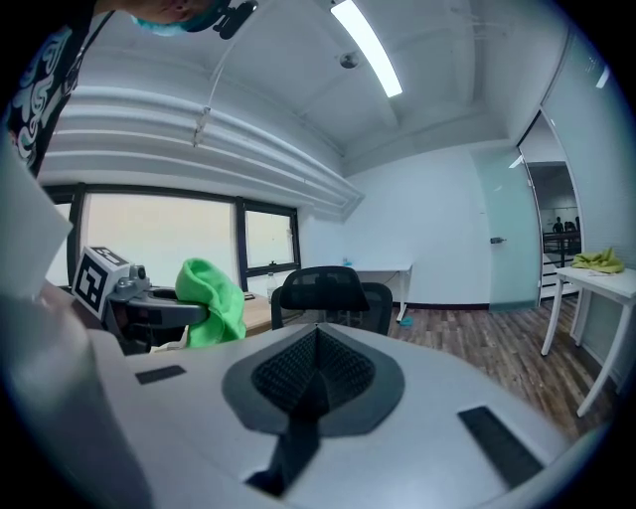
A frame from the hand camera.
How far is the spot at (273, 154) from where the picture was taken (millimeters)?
1232mm.
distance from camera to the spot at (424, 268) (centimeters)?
208.5cm.
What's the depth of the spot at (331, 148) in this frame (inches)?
106.6in.
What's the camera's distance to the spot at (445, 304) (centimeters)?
185.7cm.
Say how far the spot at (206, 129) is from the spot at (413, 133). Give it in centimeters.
307.3cm.
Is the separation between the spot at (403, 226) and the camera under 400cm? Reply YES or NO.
YES.
